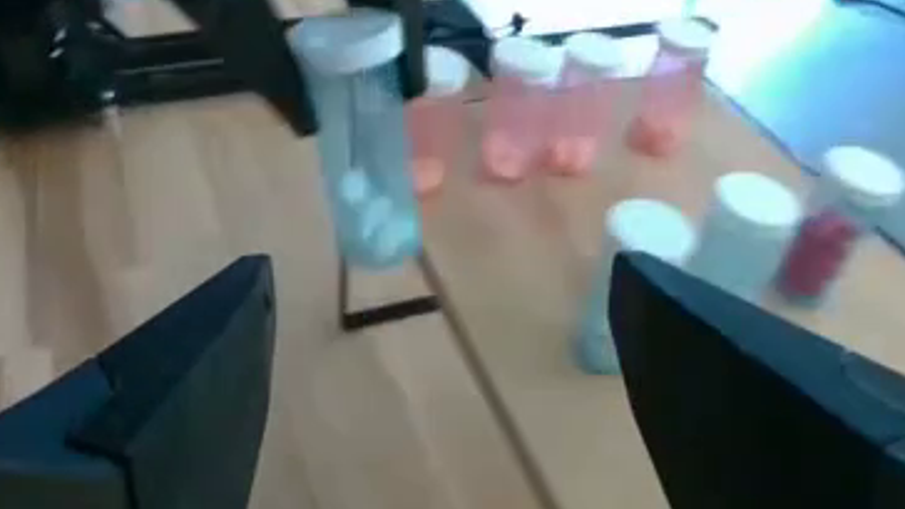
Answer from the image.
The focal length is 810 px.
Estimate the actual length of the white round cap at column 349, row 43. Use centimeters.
2.7 centimeters
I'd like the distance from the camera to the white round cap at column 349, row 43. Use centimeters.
18.6 centimeters
